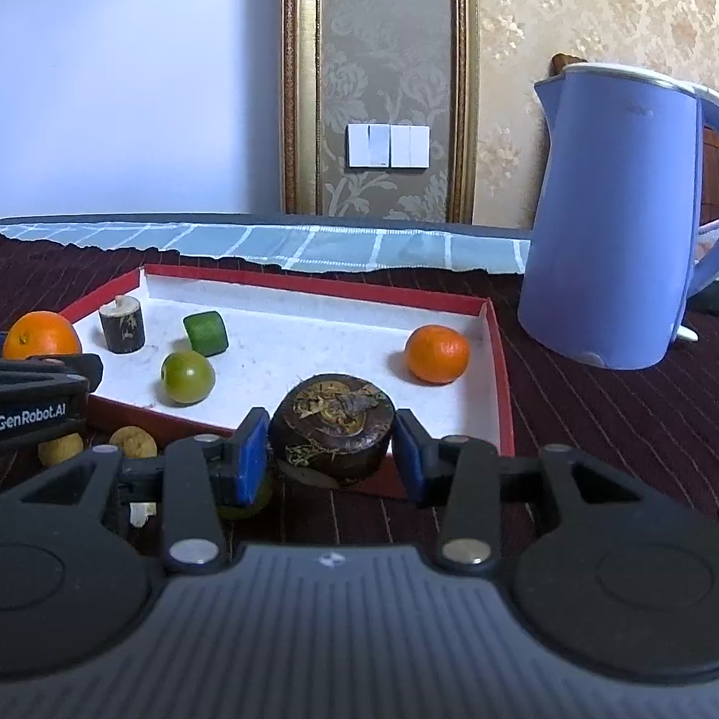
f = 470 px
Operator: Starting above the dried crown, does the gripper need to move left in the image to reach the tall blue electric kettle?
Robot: no
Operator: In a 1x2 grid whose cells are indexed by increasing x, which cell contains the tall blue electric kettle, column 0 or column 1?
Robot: column 1
